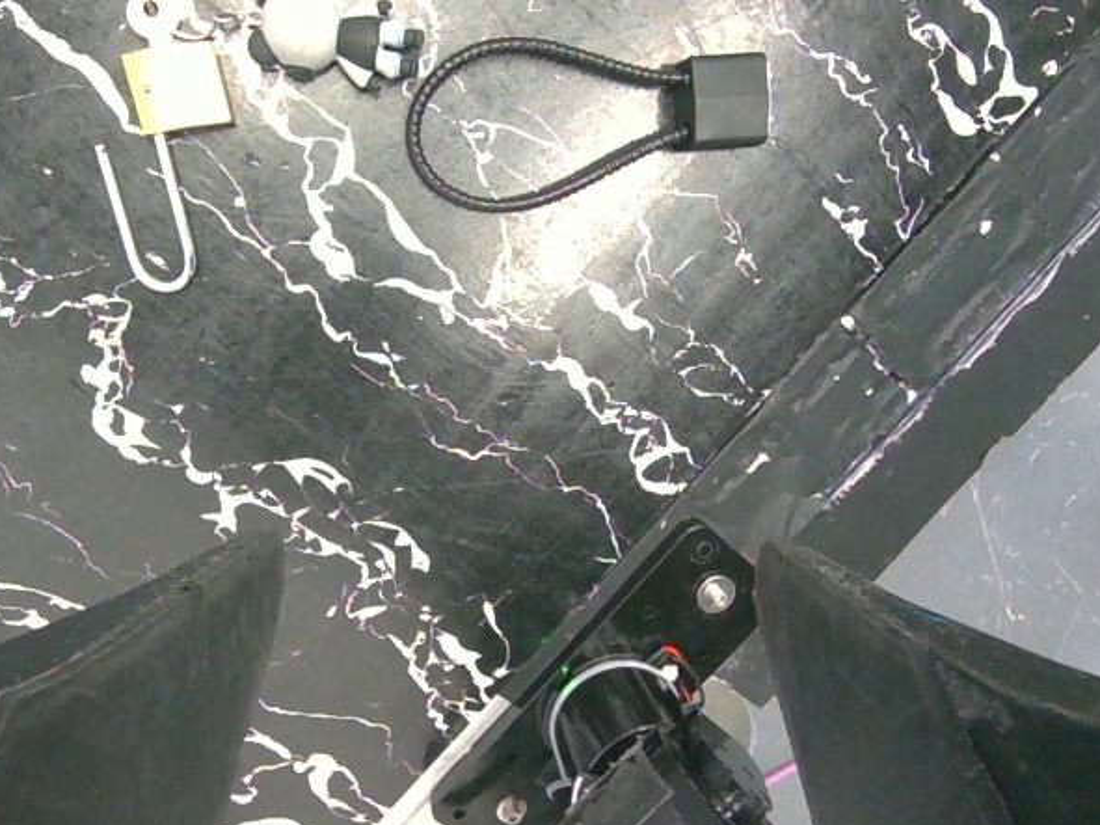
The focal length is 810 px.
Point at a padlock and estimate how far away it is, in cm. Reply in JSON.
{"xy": [172, 69], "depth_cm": 26.8}
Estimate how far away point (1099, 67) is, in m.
0.355
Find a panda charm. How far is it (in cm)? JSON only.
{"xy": [308, 36], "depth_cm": 27.0}
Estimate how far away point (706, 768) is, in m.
0.283
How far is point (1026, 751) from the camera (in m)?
0.070
